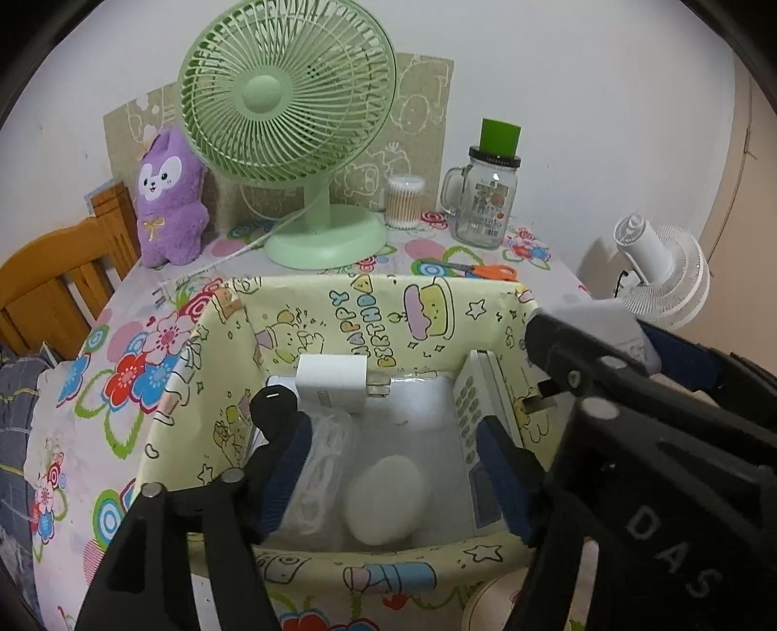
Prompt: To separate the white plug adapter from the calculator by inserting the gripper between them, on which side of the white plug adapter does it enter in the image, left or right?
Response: Right.

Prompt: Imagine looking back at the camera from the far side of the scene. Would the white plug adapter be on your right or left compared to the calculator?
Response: Right.

